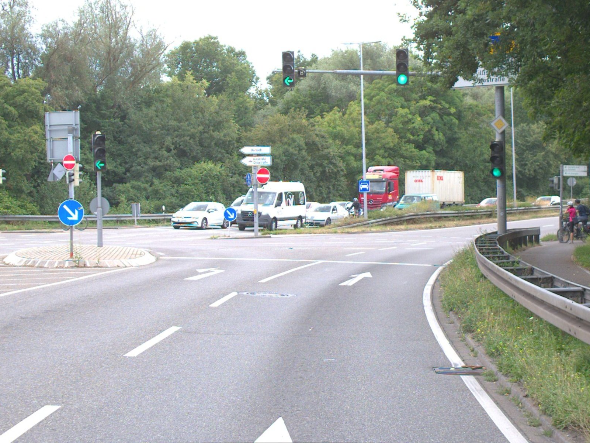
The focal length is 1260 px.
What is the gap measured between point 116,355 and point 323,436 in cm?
461

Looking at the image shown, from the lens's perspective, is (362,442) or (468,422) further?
(468,422)

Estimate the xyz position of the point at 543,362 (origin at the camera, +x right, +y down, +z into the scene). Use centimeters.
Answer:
(202, 114, 1030)

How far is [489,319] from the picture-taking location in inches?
591

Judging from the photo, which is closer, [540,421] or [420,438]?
[420,438]

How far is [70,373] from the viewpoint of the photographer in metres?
11.1

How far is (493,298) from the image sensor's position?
17.2 meters

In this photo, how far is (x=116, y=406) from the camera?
931cm

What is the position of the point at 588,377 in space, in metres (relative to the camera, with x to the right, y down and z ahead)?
(2.22, 1.17, 9.61)

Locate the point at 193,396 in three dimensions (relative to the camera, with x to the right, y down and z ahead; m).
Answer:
(-0.81, 1.38, 10.07)

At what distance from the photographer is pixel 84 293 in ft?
70.0

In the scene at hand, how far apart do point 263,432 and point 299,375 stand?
300 cm

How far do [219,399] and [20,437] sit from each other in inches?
85.9

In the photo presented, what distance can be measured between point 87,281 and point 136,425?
16.4m

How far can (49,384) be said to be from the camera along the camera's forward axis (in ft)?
34.0

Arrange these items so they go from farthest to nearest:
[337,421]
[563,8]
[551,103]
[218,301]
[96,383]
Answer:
1. [551,103]
2. [218,301]
3. [563,8]
4. [96,383]
5. [337,421]

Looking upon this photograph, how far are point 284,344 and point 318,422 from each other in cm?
520

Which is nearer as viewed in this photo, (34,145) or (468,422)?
(468,422)

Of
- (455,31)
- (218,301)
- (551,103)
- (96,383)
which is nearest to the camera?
(96,383)

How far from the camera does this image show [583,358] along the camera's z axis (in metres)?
10.1

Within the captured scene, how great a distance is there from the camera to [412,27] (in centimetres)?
3101

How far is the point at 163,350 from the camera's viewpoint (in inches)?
509

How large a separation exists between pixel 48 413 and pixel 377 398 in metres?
2.71
